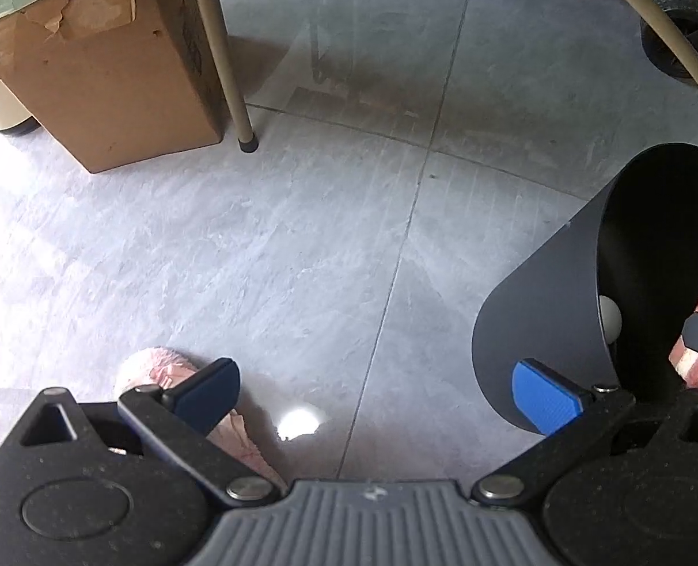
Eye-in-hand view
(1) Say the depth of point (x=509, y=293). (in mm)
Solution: approx. 353 millimeters
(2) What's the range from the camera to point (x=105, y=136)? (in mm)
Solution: approx. 440 millimeters
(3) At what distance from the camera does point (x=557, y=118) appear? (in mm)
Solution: approx. 531 millimeters
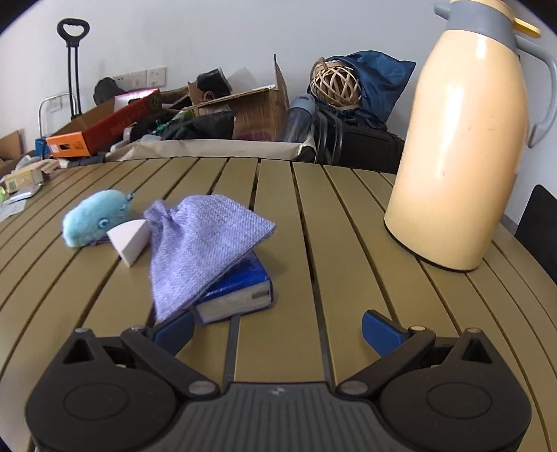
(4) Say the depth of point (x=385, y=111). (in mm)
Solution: approx. 736 millimeters
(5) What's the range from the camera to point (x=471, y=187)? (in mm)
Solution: approx. 186 millimeters
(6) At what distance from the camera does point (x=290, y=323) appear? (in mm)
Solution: approx. 173 millimeters
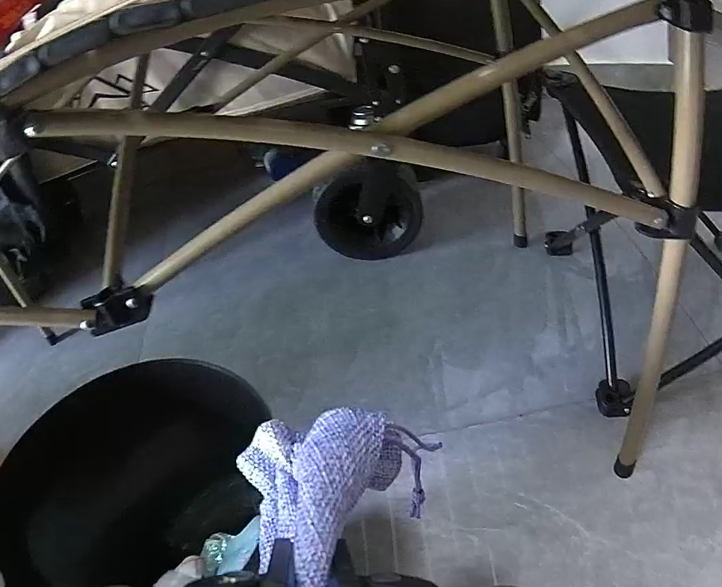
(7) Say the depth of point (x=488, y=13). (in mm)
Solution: approx. 758 millimeters
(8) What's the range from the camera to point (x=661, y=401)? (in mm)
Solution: approx. 584 millimeters
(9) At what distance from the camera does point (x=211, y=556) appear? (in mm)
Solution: approx. 446 millimeters
